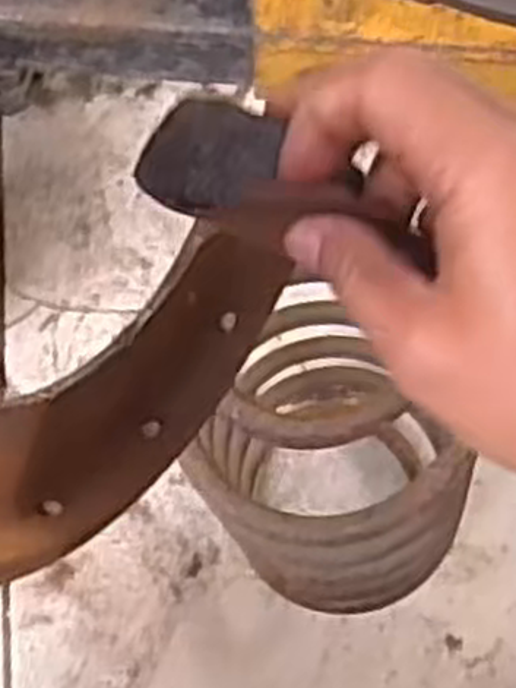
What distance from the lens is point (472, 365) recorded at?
0.843 feet

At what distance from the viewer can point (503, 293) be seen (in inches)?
9.85

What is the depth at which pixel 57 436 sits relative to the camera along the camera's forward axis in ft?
0.992

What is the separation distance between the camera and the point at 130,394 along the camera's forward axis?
12.92 inches

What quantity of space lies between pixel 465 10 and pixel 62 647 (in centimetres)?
43.7

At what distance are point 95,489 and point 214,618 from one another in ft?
1.367

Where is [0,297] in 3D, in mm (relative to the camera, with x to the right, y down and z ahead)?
(-167, -30, 754)

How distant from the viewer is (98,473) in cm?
31.6

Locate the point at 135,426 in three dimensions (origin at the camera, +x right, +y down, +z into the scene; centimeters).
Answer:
(-3.5, 2.3, 33.0)

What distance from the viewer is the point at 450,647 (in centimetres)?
70.7

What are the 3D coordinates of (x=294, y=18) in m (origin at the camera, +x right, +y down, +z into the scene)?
(0.020, -0.177, 0.618)

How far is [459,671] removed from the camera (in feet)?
2.309

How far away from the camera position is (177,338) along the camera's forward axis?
1.126 feet

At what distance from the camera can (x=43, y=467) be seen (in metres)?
0.299

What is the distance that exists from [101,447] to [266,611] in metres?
0.416
